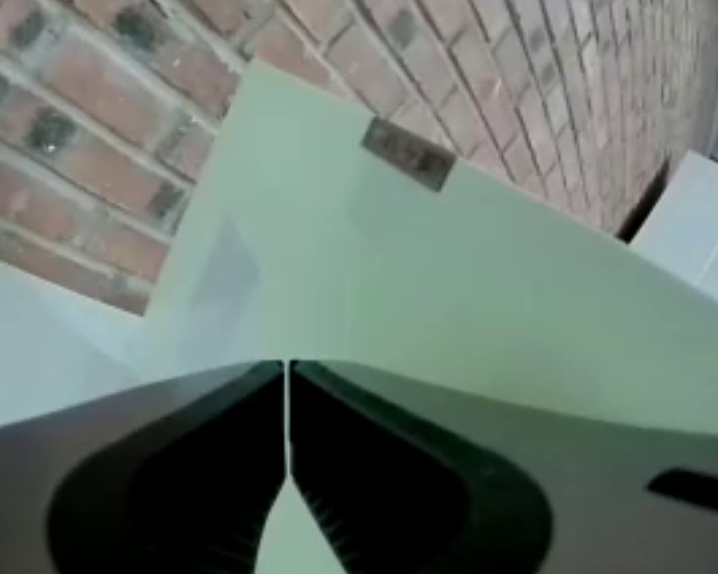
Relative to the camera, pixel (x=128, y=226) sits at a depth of 340 millimeters.
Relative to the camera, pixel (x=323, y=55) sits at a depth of 335 millimeters.
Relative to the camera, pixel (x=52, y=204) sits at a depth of 283 millimeters.
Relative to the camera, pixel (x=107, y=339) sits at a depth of 327 millimeters.
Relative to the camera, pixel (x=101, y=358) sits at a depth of 310 millimeters.
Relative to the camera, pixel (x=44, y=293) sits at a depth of 295 millimeters.
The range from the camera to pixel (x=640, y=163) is 1166 millimeters.
